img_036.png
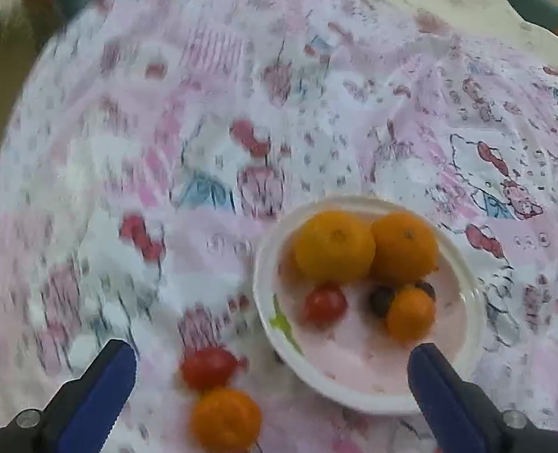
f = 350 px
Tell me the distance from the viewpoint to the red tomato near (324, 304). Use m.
~0.251 meters
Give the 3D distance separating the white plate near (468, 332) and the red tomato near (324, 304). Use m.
~0.128 meters
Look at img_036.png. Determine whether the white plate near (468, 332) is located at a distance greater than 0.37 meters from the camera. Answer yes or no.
No
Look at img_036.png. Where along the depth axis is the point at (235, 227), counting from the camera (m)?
~0.289 meters
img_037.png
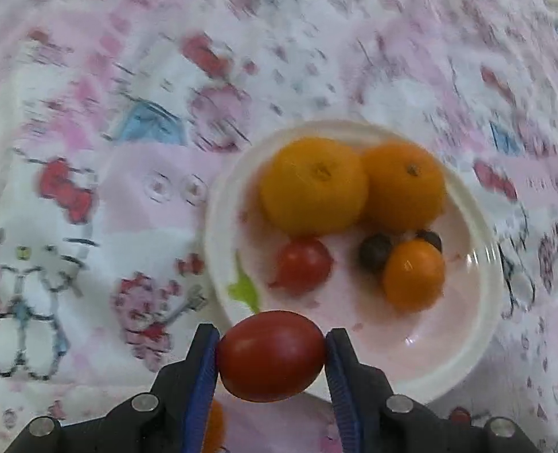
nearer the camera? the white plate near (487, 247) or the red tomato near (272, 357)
The red tomato
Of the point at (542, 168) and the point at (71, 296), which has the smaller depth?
The point at (71, 296)
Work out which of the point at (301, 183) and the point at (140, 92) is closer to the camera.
The point at (301, 183)
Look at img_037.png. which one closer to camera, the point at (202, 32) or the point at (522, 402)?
The point at (522, 402)
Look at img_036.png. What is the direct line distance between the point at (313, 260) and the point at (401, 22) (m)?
~0.654 meters
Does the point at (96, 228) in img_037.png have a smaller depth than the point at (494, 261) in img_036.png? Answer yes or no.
Yes
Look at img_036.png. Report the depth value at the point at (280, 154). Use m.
~0.346 meters
